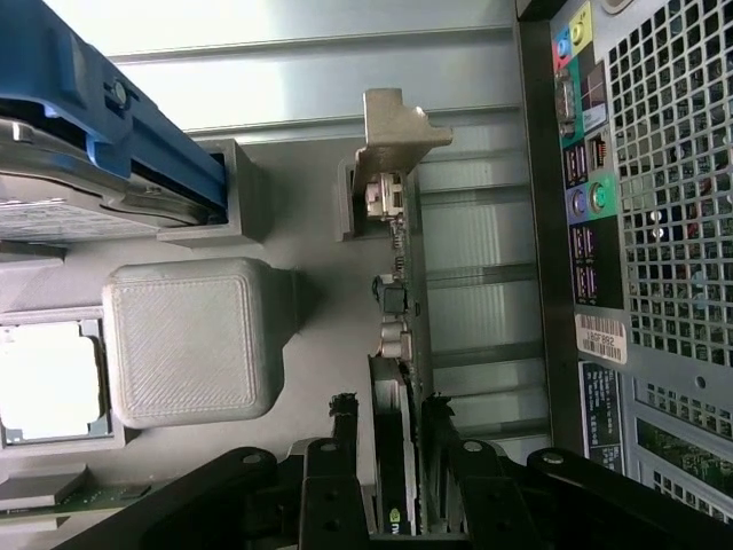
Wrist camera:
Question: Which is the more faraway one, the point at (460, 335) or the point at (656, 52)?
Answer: point at (460, 335)

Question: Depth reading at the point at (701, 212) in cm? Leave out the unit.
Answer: 13.4

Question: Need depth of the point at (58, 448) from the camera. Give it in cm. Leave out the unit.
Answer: 20.0

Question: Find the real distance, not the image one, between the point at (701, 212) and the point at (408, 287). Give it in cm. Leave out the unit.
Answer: 9.1

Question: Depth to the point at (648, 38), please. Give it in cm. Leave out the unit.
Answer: 14.8

